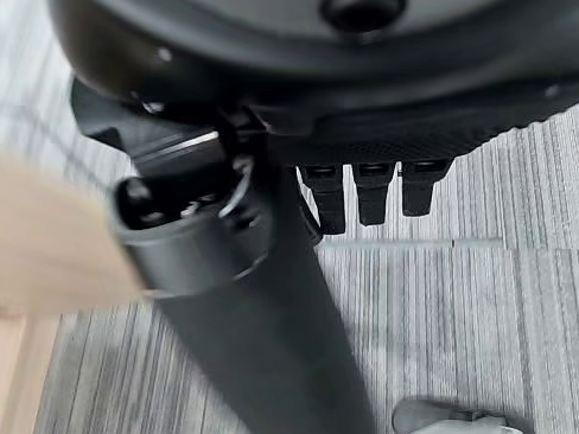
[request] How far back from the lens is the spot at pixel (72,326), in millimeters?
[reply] 732 millimeters
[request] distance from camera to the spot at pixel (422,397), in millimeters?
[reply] 526 millimeters
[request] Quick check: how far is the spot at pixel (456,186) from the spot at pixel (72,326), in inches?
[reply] 30.5 inches
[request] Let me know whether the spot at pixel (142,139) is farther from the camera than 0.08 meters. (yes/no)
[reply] no
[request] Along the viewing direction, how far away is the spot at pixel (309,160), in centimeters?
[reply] 7.4 centimeters
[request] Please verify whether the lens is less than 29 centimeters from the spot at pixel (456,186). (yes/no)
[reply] no
